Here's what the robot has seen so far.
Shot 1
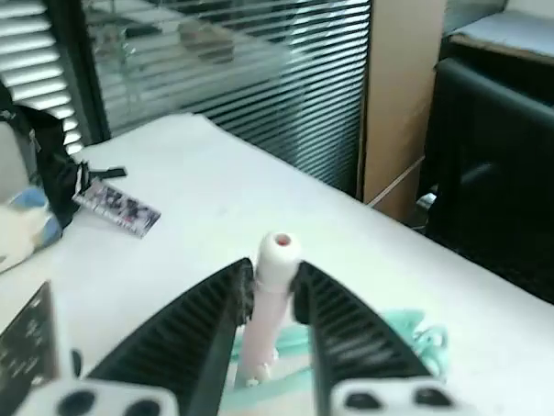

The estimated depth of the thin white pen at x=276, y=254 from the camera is 127 millimeters.
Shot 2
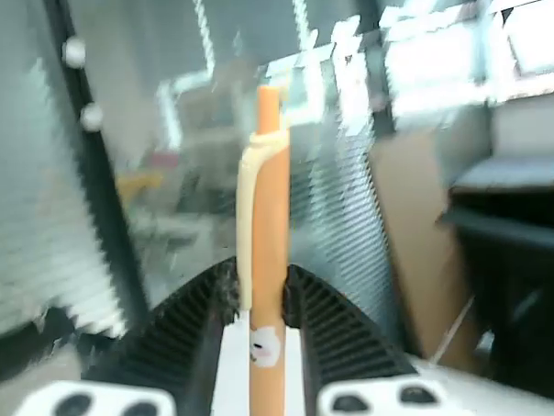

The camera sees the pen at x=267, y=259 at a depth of 125 millimeters.
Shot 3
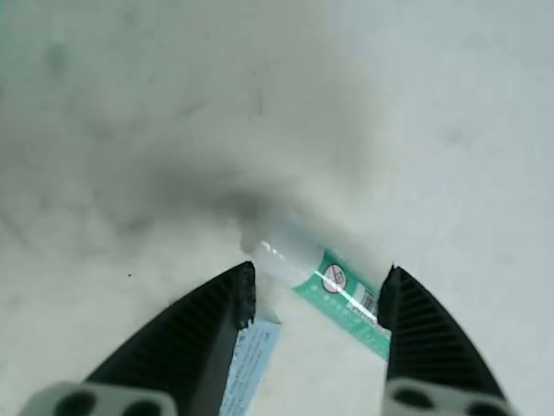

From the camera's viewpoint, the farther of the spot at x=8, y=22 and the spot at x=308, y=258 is the spot at x=308, y=258.
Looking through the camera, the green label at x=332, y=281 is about 151 millimeters away.
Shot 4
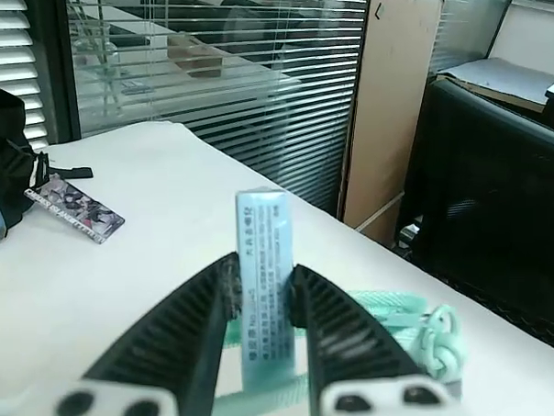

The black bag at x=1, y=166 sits 414 millimeters from the camera.
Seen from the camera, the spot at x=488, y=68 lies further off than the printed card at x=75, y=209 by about 1042 millimeters.
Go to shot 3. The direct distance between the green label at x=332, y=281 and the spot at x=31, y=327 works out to 104 millimeters.
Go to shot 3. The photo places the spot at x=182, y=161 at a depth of 141 millimeters.
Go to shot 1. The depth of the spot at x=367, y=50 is 1018 millimeters.
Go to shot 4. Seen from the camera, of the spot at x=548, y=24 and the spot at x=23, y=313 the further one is the spot at x=548, y=24.
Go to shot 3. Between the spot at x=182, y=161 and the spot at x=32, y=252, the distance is 56 millimeters.
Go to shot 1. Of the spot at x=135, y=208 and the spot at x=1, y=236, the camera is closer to the spot at x=1, y=236.
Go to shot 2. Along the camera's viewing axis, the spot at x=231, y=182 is 860 millimeters out.
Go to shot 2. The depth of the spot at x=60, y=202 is 647 millimeters.
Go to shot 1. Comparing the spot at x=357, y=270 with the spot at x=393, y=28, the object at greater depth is the spot at x=393, y=28.
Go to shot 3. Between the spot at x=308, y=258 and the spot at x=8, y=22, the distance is 118 millimeters.
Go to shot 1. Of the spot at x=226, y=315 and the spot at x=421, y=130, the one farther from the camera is the spot at x=421, y=130.
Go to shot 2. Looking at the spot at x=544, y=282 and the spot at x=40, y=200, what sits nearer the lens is the spot at x=544, y=282.
